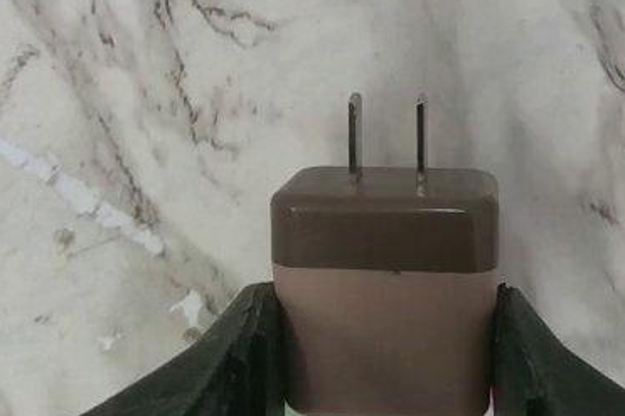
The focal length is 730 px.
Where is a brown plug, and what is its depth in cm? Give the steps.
Location: (381, 229)
Edge pixels: (272, 255), (496, 261)
Size in pixels = √((496 − 272)² + (261 − 255)²) = 224 px
Physical size ≈ 4.1 cm
Distance = focal length × physical size / size in pixels = 730 × 4.1 / 224 = 13.4 cm
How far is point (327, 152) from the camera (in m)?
0.184
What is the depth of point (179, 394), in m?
0.089
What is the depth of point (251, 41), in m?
0.180
